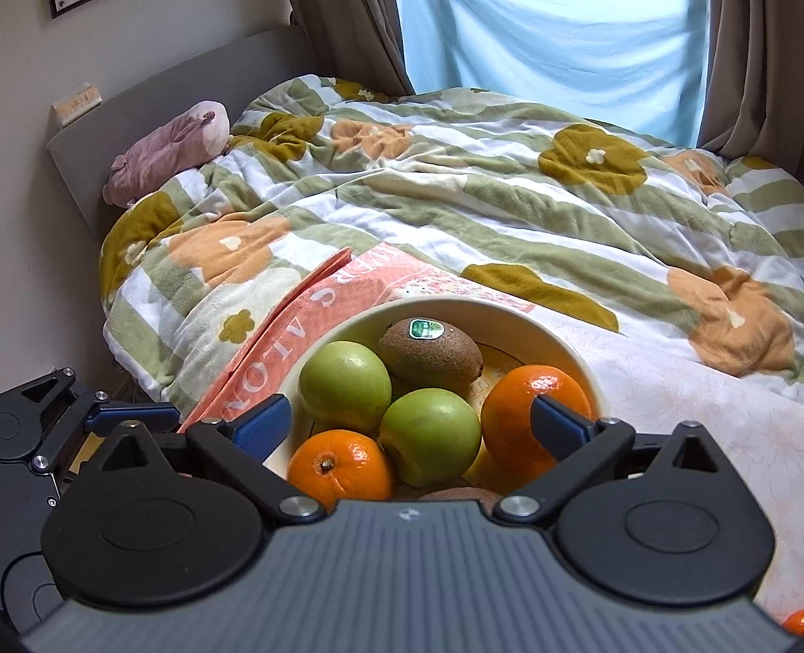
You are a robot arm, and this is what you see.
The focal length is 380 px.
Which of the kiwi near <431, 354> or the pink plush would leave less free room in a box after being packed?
the pink plush
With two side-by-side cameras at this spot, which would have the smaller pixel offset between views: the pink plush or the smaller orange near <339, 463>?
the pink plush
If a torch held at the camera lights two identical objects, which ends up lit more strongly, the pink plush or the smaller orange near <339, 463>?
the smaller orange
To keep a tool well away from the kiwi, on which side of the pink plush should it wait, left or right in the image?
left
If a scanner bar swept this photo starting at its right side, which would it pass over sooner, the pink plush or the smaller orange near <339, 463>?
the smaller orange
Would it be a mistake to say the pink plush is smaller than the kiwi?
yes
